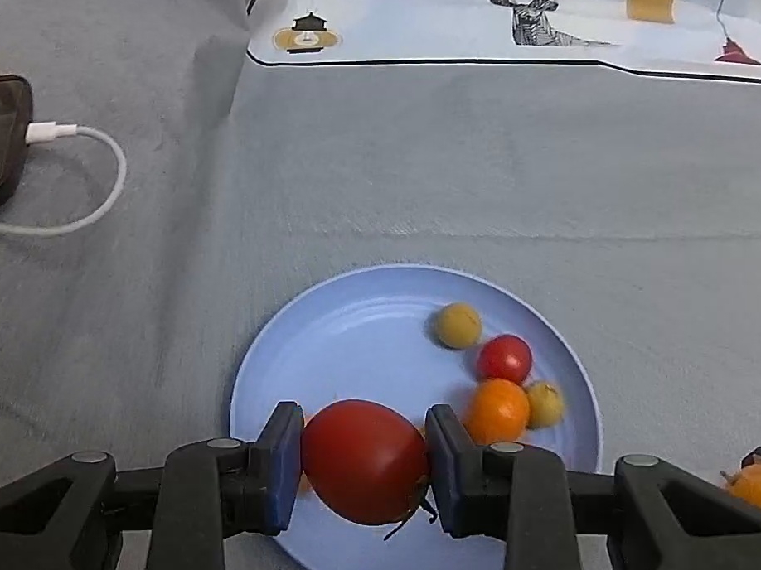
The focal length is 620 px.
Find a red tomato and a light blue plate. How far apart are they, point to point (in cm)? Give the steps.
Red tomato: at (365, 457), depth ≈ 13.0 cm
Light blue plate: at (351, 337), depth ≈ 34.9 cm
Gap in the image plane ≈ 0.9 cm
Depth gap = 34.9 - 13.0 = 21.9 cm
Total distance = √(gap in the image plane² + depth gap²) = √(0.9² + 21.9²) = 21.9 cm
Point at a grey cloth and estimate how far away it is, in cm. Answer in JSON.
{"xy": [756, 266], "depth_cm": 41.7}
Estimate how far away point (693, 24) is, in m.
0.601
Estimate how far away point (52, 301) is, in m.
0.235
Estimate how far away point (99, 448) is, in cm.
23.7
